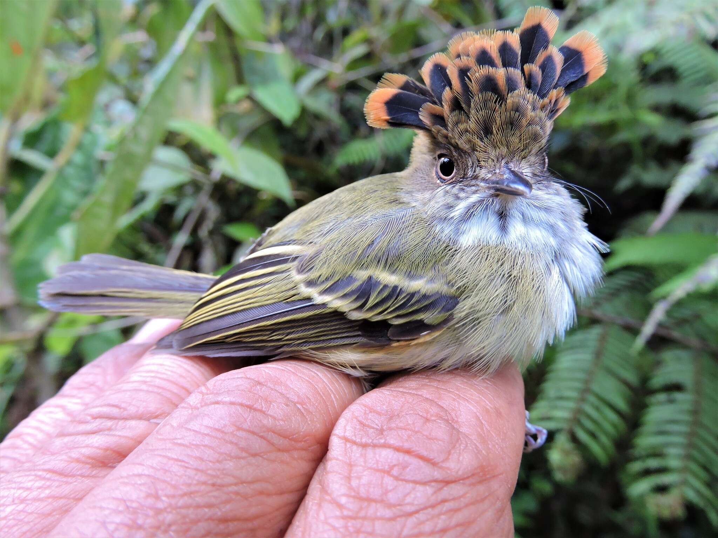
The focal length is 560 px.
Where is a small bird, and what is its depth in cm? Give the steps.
Position in the image: (406, 235)
Opposite edges: (160, 347), (604, 71)
Span in the image = √((604 - 160)² + (347 - 71)²) = 523 px
Real span ≈ 7.1 cm
Depth = focal length × real span / span in the image = 560 × 7.1 / 523 = 7.6 cm
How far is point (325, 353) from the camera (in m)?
0.076
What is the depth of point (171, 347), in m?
0.083
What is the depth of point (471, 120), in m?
0.074
